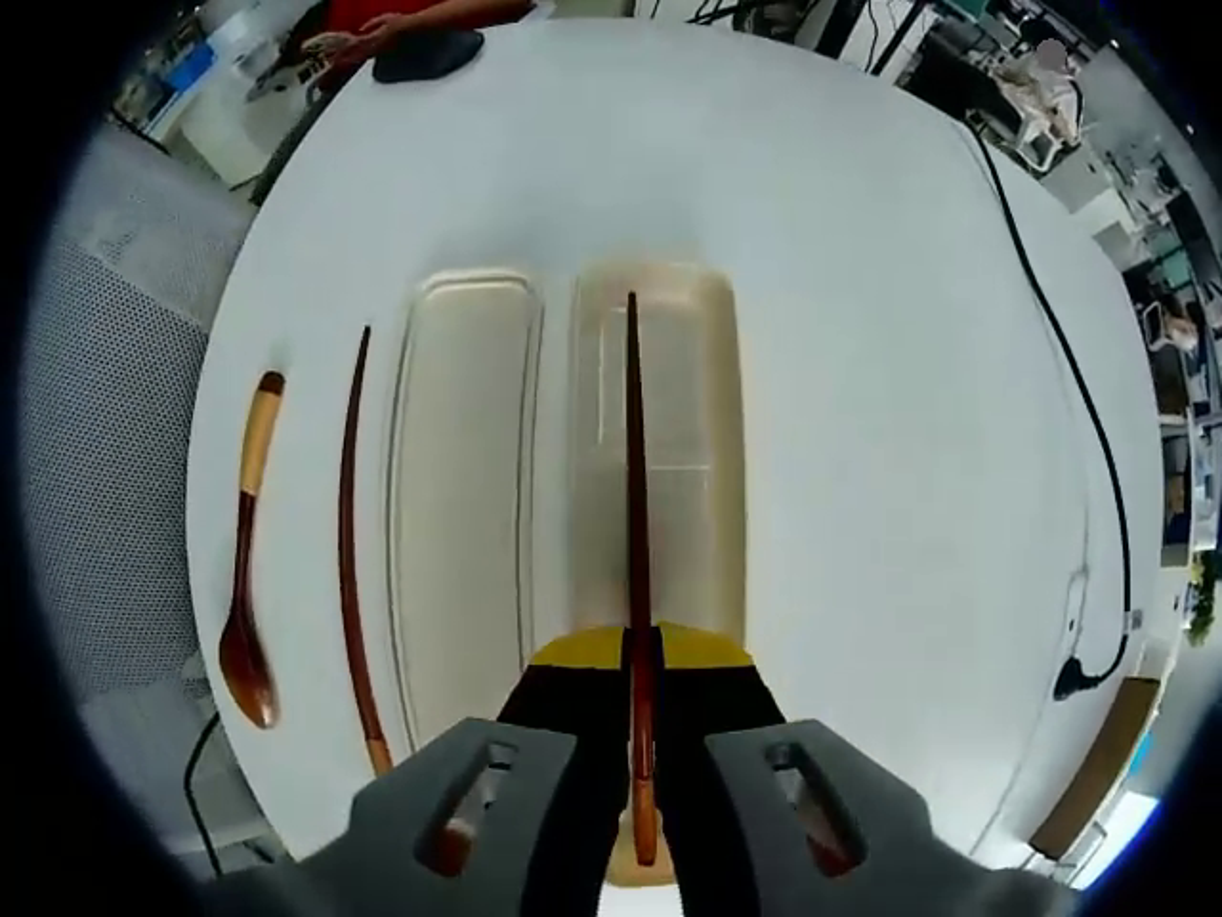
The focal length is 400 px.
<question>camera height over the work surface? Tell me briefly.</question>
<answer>The lens's height over the work surface is 13.6cm.</answer>
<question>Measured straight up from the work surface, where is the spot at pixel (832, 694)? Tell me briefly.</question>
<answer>The spot at pixel (832, 694) is 0.0cm above the work surface.</answer>
